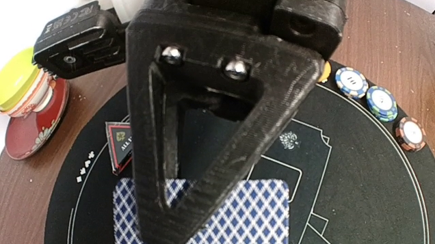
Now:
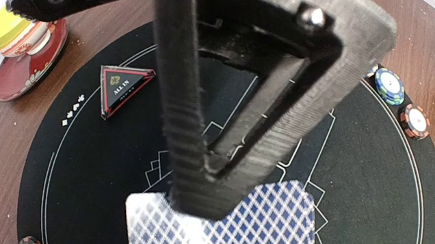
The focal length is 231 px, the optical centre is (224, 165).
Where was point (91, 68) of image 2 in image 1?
[96, 125]
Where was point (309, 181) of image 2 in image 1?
[312, 213]
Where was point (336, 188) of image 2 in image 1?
[338, 215]
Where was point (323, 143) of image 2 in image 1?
[322, 174]
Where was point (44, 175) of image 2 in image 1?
[66, 229]
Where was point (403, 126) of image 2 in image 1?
[399, 141]
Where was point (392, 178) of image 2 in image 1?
[392, 195]
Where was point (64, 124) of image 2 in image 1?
[79, 180]
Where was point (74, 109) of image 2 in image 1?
[86, 166]
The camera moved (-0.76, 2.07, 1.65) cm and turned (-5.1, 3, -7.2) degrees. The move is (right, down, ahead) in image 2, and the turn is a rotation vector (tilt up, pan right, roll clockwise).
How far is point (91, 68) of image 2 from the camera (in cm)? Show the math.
Same point in image 1: (96, 125)
Lens distortion: too large to triangulate
Estimated depth ≈ 22.7 cm
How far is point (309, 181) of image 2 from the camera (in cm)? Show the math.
Same point in image 1: (312, 213)
Lens distortion: too large to triangulate
Estimated depth ≈ 18.6 cm
